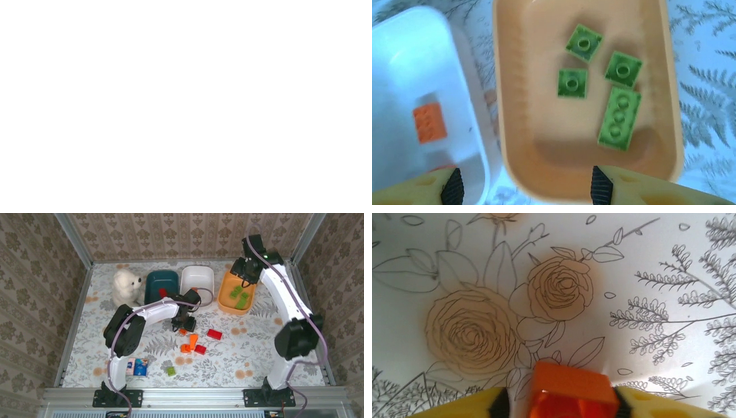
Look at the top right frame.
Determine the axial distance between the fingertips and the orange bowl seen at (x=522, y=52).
roughly 24 centimetres

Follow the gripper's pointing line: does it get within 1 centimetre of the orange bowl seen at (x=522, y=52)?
no

